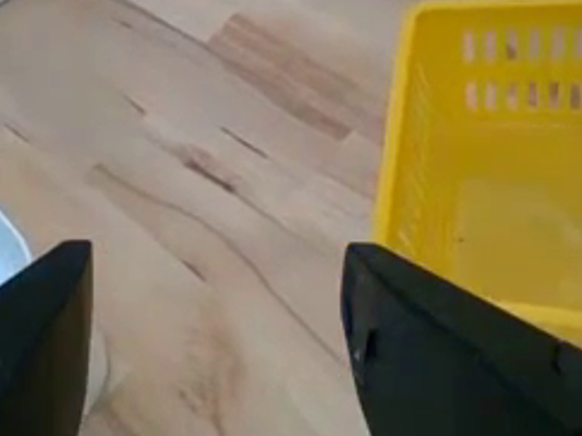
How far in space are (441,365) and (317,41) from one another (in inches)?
11.50

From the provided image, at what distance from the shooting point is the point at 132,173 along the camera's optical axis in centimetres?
34.4

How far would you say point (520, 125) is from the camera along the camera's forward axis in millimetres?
312

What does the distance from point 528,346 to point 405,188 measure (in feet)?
0.60

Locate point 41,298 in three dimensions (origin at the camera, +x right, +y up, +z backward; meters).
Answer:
(-0.027, -0.009, -0.082)

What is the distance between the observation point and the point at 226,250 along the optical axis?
0.32 m

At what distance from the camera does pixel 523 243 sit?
292mm

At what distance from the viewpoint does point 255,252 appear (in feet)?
1.03

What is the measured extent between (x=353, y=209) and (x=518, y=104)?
0.07 metres

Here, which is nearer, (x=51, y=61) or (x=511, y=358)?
(x=511, y=358)

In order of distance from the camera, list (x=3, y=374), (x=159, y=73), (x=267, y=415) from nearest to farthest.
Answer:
(x=3, y=374) < (x=267, y=415) < (x=159, y=73)

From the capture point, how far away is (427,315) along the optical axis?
8.5 cm

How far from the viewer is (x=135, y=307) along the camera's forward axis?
0.31 meters

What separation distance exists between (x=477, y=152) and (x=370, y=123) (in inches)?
1.75

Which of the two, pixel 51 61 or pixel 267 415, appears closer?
pixel 267 415

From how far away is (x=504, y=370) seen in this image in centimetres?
7.4

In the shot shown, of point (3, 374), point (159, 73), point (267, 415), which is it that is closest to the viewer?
point (3, 374)

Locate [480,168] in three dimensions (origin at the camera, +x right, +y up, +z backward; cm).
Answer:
(6.9, 1.9, -30.9)

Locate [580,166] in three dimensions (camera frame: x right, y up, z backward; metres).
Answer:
(0.101, 0.020, -0.301)

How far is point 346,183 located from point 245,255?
49mm

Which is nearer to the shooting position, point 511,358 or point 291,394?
point 511,358

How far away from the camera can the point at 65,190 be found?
34.8 centimetres

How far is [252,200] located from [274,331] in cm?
5.8
